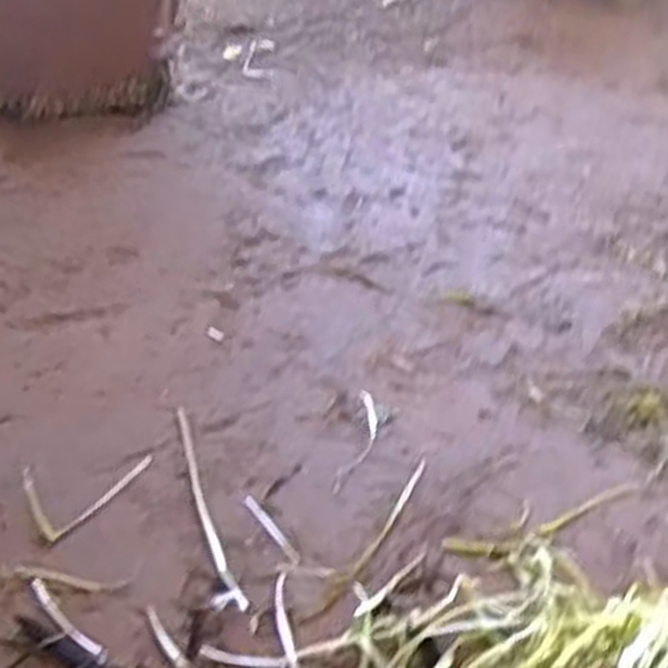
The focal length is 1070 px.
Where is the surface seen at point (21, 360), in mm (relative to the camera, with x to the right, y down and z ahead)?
(-410, 36, 1406)

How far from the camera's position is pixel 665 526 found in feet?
3.588

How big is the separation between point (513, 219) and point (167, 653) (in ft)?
2.964

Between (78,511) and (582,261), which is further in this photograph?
(582,261)

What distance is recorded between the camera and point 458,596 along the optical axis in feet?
3.357

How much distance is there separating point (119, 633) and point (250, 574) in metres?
0.140

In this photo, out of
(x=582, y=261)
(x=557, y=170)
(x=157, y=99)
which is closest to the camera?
(x=582, y=261)

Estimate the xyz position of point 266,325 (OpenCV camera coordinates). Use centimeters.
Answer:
(-9.2, -1.1, 145.6)

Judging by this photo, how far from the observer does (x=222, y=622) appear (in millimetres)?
1029

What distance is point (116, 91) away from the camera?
2.133 metres

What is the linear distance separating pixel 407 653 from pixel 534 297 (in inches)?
24.80

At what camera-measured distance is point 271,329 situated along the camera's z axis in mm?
1445

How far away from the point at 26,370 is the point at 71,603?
0.406 metres

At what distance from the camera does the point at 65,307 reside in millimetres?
1522

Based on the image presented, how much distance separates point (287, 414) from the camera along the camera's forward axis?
1.285 meters

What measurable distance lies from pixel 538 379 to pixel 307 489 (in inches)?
13.29

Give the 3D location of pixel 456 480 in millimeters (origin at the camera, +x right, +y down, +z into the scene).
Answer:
(136, 163, 1180)

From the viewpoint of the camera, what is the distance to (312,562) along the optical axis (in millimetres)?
1080

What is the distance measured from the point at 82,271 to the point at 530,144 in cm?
78.2

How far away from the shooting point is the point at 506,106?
6.479 feet

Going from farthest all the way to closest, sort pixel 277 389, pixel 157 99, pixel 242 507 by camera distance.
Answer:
1. pixel 157 99
2. pixel 277 389
3. pixel 242 507

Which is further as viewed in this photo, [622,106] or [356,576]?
[622,106]
